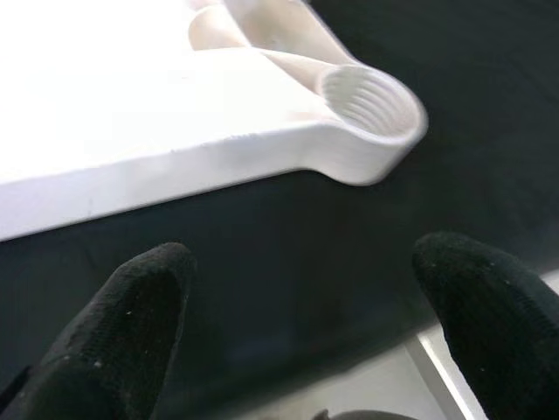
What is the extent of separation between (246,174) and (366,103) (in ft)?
0.281

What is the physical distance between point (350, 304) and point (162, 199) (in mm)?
117

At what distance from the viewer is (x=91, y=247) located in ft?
0.578

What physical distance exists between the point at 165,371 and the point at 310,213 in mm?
147

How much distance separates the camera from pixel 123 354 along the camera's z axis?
0.209ft

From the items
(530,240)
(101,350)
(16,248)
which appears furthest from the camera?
(530,240)

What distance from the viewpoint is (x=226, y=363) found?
0.163 meters

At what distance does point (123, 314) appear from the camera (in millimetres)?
68

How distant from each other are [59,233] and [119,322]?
13.6cm

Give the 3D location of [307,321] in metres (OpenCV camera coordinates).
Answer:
(0.012, 0.058, 0.185)

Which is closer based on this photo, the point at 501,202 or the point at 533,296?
the point at 533,296

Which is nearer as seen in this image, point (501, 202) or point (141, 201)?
point (141, 201)

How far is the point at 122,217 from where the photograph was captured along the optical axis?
186 mm

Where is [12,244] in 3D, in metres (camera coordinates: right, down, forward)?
(-0.129, 0.017, 0.168)

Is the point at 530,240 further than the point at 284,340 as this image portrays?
Yes

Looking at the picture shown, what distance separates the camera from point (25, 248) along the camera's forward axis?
0.169 m

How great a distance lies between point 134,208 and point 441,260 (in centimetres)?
15.7

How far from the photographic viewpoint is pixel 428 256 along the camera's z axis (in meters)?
0.093

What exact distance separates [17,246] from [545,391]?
203mm

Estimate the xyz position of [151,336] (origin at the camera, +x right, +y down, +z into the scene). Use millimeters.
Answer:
(-27, 26, 73)

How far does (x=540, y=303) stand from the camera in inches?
2.47

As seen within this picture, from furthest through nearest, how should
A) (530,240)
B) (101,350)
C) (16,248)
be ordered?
(530,240), (16,248), (101,350)

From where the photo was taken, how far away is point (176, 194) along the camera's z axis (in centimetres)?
19.2
